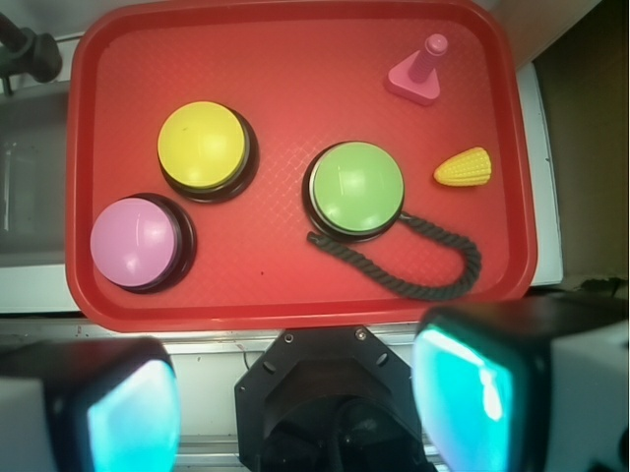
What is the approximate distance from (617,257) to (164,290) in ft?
1.243

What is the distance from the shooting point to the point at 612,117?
22.9cm

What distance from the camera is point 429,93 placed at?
0.278m

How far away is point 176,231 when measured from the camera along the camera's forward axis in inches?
9.97

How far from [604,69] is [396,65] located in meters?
0.173

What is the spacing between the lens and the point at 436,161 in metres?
0.288

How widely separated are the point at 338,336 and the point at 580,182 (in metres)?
0.255

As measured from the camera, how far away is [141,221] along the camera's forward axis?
0.250m

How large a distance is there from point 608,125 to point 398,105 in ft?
0.570

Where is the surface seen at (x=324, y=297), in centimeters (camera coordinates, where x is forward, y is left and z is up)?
(27.9, -2.2, -4.9)

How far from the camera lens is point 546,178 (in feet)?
0.971

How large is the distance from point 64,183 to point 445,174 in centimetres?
34.1

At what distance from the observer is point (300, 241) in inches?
11.07

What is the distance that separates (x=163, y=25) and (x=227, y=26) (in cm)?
6.0

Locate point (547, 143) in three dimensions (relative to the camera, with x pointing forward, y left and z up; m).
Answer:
(0.298, -0.242, 0.095)

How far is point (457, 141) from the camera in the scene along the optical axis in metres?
0.290

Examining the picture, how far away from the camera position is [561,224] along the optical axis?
0.293m

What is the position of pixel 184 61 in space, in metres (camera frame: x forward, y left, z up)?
(0.290, 0.106, 0.165)
